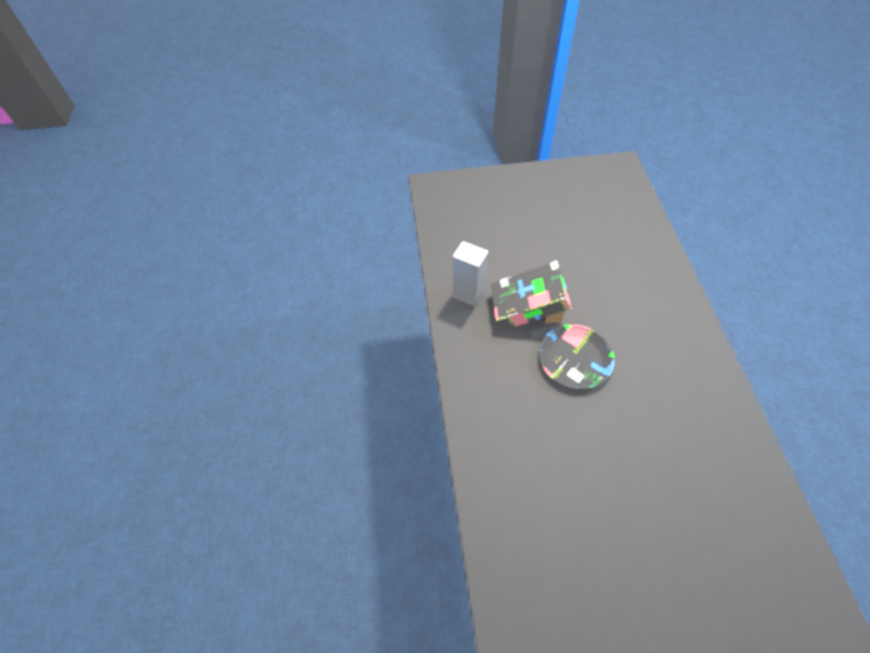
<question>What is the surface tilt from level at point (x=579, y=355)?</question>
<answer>0°</answer>
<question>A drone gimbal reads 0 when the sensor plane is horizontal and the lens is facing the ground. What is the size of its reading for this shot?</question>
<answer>33°</answer>
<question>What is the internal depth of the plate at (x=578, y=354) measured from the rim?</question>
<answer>1.3 centimeters</answer>
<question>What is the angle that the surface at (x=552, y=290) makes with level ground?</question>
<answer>25°</answer>
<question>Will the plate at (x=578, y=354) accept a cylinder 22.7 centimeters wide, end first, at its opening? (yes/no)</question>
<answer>no</answer>
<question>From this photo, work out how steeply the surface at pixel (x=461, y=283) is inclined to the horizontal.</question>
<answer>90°</answer>
